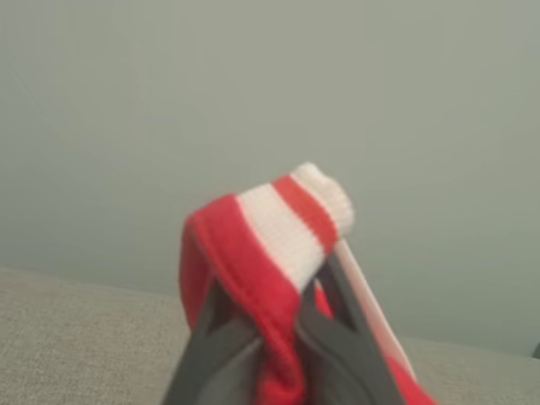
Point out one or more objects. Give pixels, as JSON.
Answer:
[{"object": "garment", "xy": [270, 222]}]

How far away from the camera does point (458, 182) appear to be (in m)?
0.71

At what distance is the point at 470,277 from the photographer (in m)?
0.77

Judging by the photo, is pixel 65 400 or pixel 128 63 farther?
pixel 128 63

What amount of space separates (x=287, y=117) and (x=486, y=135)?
23.7 cm

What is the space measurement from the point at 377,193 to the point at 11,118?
425 mm

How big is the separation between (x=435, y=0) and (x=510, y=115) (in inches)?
6.43

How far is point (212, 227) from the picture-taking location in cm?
8.8

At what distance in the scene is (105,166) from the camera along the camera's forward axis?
68.4 cm

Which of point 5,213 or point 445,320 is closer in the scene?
point 5,213

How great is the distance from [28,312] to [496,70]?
1.791 ft

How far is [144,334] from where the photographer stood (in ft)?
1.24

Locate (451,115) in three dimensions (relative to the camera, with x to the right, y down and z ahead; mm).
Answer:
(209, -101, 683)

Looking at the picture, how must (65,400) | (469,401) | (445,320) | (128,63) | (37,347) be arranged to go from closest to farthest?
1. (65,400)
2. (37,347)
3. (469,401)
4. (128,63)
5. (445,320)

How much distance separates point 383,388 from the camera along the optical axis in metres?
0.07

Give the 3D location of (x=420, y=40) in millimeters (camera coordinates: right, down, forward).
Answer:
(164, -179, 650)

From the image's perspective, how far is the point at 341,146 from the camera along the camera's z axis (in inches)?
27.16

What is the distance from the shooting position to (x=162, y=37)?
634 mm
